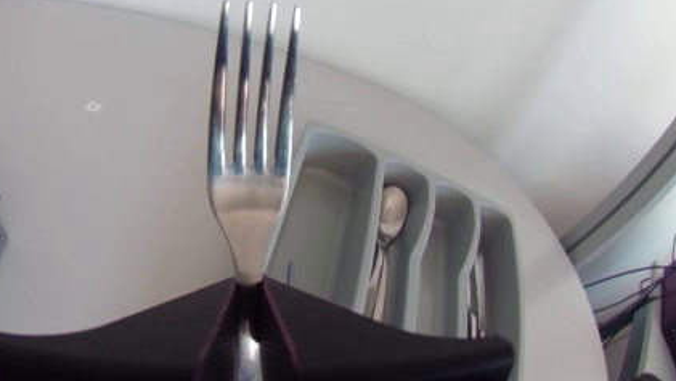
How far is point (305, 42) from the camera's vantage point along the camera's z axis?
582 millimetres

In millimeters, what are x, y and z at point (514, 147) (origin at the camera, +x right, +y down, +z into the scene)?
(379, -88, 707)

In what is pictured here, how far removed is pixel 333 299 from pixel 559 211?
78.0cm

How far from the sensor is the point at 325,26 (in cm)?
56.0

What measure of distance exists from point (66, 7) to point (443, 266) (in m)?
0.734

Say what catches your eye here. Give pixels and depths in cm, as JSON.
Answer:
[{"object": "spoon", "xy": [394, 214], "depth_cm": 39.4}, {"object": "fork", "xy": [249, 203], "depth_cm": 9.2}, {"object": "organizer", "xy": [320, 192], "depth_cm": 40.1}]

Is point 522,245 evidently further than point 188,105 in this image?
Yes

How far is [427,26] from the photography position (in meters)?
0.548

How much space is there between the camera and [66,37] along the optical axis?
412mm

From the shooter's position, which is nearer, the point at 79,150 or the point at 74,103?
the point at 79,150

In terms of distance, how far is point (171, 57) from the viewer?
463 millimetres

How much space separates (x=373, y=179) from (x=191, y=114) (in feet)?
0.740

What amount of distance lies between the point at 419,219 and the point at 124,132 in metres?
0.335

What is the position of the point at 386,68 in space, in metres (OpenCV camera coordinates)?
(0.090, -0.209, 0.611)

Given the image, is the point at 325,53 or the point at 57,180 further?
the point at 325,53

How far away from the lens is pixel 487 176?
58.0cm

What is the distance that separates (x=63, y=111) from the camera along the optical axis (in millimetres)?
330

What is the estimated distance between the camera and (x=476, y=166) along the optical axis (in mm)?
582
